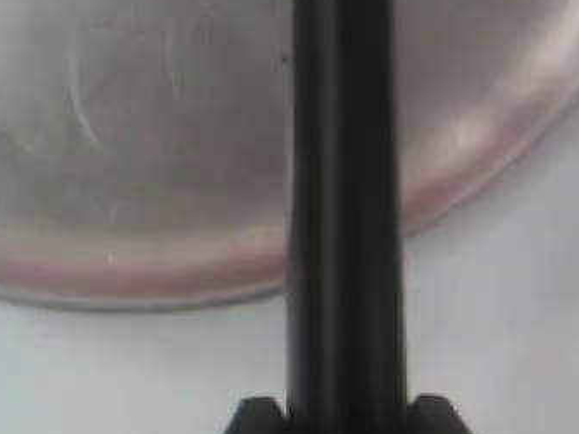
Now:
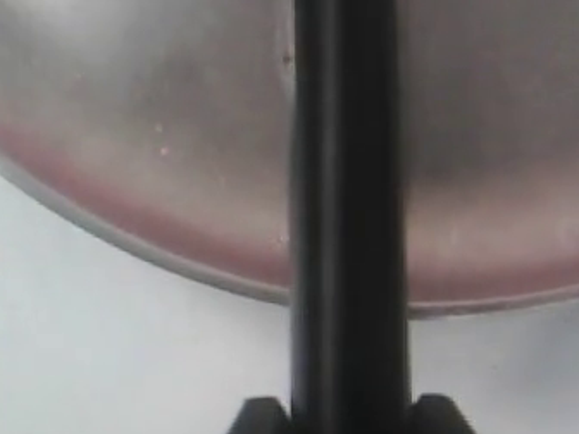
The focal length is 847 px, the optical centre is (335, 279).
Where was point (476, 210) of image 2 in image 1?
[270, 205]
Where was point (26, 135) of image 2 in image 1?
out of view
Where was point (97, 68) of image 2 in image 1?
out of view
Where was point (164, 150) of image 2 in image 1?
out of view
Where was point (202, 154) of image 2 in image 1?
[27, 198]
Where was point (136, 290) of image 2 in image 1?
out of view
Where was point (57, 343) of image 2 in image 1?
out of view
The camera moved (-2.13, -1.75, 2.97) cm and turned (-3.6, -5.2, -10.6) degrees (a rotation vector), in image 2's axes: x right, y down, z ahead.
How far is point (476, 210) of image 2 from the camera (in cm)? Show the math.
Same point in image 1: (270, 205)
Lens distortion: small
Without the rotation = (270, 205) rotated by (3.6, 5.2, 10.6) degrees = (366, 148)
Parallax in x = 366 - 476 = -110 px
Pixels from centre = 366 - 335 = 31 px
Depth = (focal length · move right - pixels from centre · move ahead) / parallax = (847 · (-2.13) - 31 · 2.97) / (-110) = (-1804.11 - 92.07) / (-110) = -1896.18 / (-110) = 17.2 cm
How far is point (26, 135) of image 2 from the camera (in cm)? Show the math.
Same point in image 1: out of view, so can't triangulate
Depth ≈ 18.0 cm
